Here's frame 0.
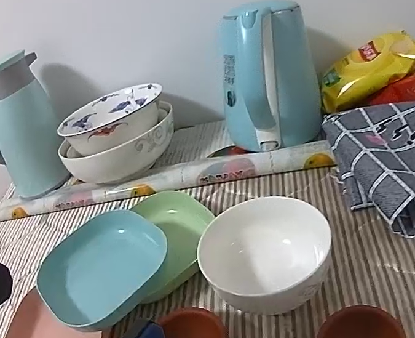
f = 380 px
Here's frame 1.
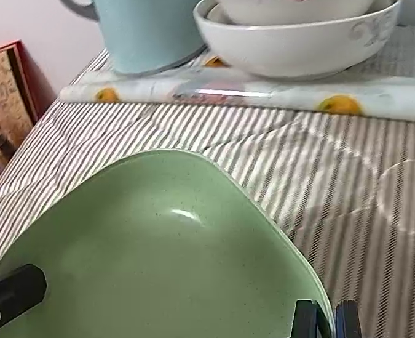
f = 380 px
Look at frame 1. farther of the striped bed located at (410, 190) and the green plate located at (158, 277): The striped bed
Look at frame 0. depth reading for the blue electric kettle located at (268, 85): 45.7 cm
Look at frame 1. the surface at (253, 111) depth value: 33.5 cm
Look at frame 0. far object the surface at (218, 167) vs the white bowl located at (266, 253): The surface at (218, 167)
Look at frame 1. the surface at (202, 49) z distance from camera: 44.1 cm
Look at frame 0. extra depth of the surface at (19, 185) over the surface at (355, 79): 11.5 cm
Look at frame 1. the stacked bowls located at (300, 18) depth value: 27.9 cm
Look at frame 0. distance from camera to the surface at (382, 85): 50.3 cm
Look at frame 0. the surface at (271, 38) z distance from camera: 43.9 cm
